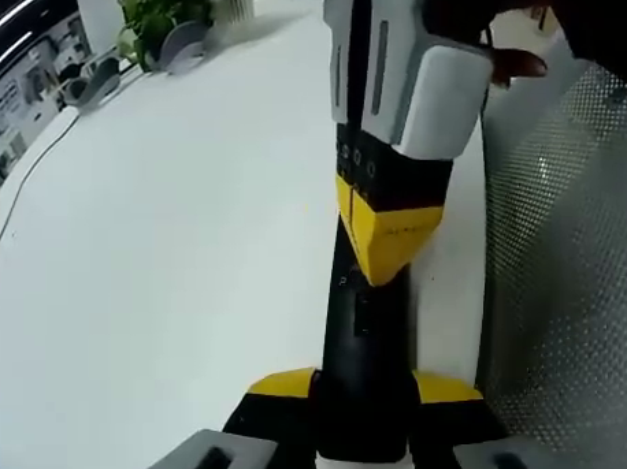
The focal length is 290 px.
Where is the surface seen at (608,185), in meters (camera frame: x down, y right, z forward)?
(-0.024, 0.143, 0.084)

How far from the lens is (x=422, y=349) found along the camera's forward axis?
126mm

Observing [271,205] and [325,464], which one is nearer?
[325,464]

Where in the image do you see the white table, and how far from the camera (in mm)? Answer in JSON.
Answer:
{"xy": [160, 286], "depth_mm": 175}

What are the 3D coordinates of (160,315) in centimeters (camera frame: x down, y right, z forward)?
(5.1, -10.0, 16.2)

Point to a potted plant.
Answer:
[154,6]

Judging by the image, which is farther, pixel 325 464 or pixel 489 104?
pixel 489 104

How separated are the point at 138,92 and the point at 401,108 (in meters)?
0.555

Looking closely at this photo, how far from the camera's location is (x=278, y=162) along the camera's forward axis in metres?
0.223

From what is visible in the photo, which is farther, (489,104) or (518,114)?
(489,104)

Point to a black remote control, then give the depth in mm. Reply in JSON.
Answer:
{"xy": [359, 334], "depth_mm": 119}

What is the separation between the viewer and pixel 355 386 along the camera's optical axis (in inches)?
3.97

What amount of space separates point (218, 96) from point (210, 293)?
0.864ft

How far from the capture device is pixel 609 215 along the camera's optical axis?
0.267 feet

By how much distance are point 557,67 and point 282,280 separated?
242 mm

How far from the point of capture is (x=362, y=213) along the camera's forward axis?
99 millimetres

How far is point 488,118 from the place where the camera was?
21.3 cm

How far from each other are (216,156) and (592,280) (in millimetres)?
281

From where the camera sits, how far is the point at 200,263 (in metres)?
0.180

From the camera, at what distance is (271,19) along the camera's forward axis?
566mm
